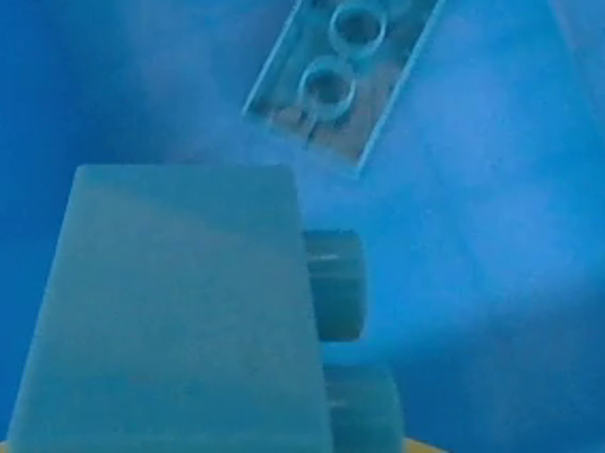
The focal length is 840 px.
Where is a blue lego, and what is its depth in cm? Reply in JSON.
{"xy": [189, 439], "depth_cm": 5.3}
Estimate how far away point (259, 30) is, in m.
0.22
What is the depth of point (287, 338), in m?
0.06
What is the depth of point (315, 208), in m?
0.22
